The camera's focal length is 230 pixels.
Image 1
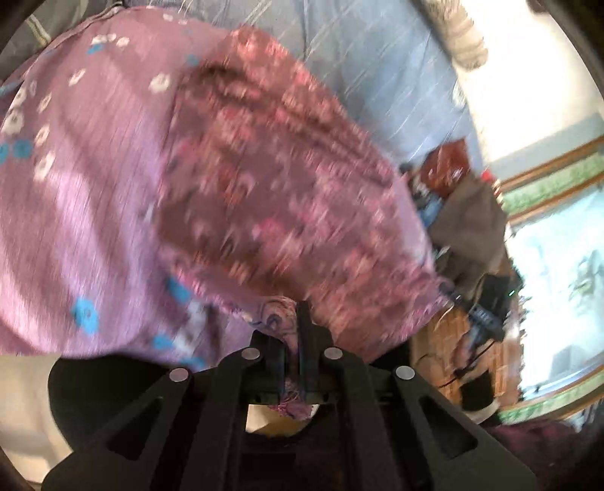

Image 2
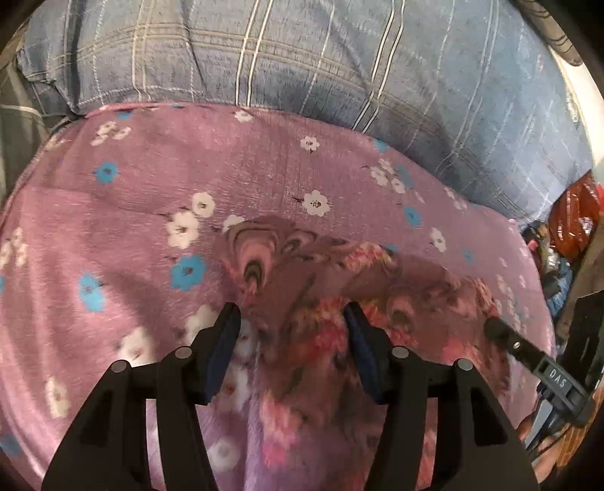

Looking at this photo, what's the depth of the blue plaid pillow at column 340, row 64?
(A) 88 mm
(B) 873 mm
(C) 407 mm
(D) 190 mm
(D) 190 mm
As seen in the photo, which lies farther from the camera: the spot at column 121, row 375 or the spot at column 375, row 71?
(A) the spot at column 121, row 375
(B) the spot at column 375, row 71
(B) the spot at column 375, row 71
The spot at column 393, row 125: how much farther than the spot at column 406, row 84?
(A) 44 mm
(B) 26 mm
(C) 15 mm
(A) 44 mm
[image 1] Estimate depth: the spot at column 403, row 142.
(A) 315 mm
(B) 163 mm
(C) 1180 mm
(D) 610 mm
(D) 610 mm
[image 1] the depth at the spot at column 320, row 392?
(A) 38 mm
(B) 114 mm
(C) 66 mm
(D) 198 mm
(C) 66 mm
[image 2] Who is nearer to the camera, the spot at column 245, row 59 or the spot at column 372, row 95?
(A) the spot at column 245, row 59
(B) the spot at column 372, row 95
(A) the spot at column 245, row 59
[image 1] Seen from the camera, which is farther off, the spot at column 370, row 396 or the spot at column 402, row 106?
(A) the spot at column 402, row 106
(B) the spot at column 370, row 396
(A) the spot at column 402, row 106
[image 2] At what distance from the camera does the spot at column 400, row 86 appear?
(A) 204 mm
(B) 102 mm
(A) 204 mm
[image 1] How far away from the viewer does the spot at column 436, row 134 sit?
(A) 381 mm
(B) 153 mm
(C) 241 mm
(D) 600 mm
(D) 600 mm
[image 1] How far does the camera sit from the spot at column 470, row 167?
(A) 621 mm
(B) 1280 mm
(A) 621 mm
